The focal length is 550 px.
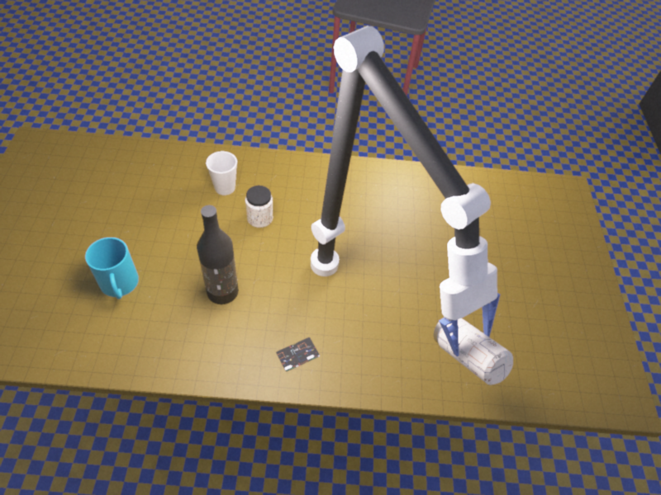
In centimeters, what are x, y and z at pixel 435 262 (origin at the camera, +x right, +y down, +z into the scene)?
(26.9, 3.9, 141.4)

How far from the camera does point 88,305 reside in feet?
4.183

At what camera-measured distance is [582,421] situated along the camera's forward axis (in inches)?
46.83

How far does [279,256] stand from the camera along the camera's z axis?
1.394 metres

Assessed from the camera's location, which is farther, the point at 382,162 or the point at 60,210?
the point at 382,162

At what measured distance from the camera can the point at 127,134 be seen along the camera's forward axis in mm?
2602

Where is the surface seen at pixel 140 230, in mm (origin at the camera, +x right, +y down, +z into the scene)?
(-490, -44, 1412)

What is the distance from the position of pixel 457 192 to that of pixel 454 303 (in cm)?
19.6

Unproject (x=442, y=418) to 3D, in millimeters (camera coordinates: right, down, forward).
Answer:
(243, 372, 1190)

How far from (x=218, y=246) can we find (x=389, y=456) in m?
1.050

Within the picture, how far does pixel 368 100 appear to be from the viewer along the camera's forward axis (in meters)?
2.870

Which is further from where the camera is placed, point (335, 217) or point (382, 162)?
point (382, 162)

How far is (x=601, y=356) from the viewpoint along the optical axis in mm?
1285

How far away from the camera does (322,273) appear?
135.2 centimetres

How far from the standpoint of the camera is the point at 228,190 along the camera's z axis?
1487 mm

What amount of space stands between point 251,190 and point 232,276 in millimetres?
258

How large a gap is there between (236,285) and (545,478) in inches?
49.19

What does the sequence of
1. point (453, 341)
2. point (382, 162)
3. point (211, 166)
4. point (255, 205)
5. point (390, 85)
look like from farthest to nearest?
point (382, 162)
point (211, 166)
point (255, 205)
point (453, 341)
point (390, 85)

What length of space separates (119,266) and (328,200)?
19.24 inches

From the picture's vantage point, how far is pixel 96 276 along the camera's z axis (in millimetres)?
1235

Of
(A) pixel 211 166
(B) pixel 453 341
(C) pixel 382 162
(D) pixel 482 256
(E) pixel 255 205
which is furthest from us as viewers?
(C) pixel 382 162

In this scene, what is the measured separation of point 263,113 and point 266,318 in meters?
1.704
